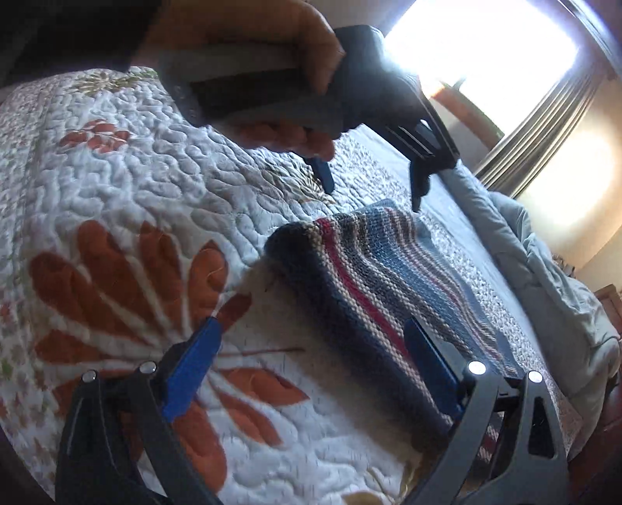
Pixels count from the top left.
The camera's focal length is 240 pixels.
3D distance between the spot at pixel (177, 338) and the spot at pixel (487, 312): 50 cm
the spot at pixel (369, 185) distance from lens: 41 cm
depth of the spot at pixel (279, 241): 16 cm
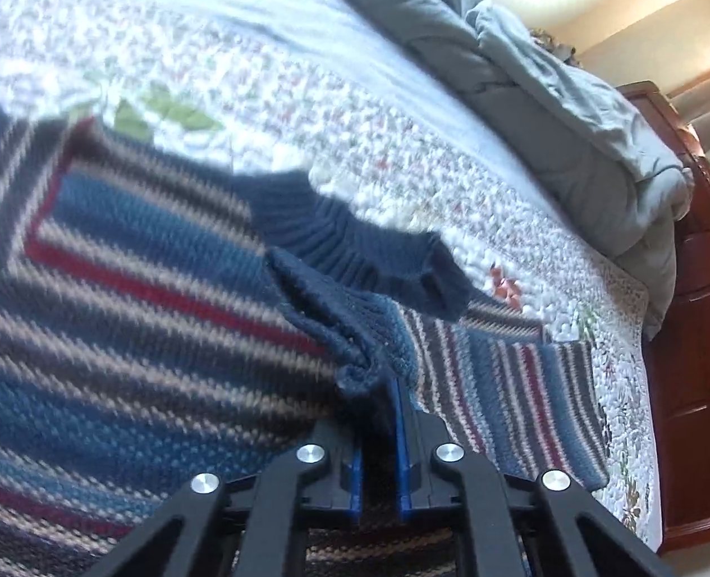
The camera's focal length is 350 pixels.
3D distance between the spot at pixel (300, 246) and the spot at pixel (487, 300): 18 cm
the spot at pixel (443, 563) distance from lens: 15 cm
depth of the spot at pixel (207, 216): 17 cm
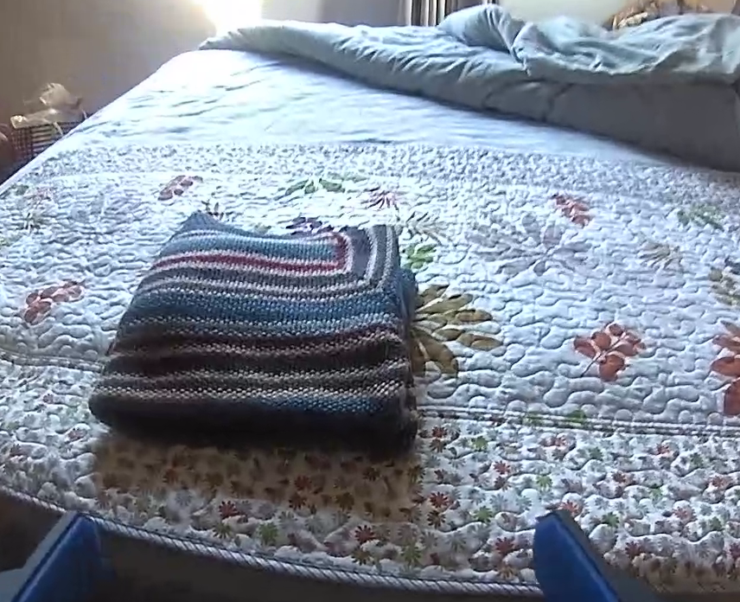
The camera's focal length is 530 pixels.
3D distance between the spot at pixel (213, 420) and the spot at pixel (207, 354): 6 cm
the spot at pixel (174, 551) distance from lens: 36 cm
depth of the spot at pixel (288, 227): 73 cm
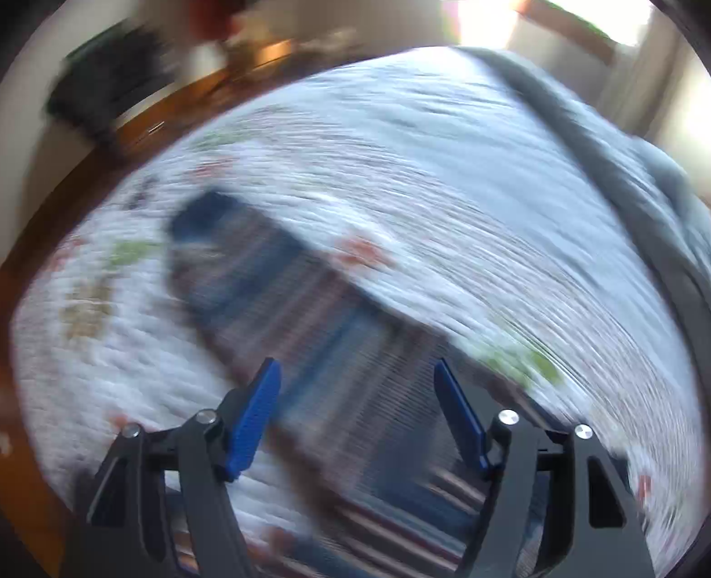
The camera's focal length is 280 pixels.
3D distance between the spot at pixel (390, 471) and the spot at pixel (127, 319): 32 cm
the spot at pixel (390, 471) distance from lens: 20 cm
depth of the spot at pixel (127, 319): 25 cm
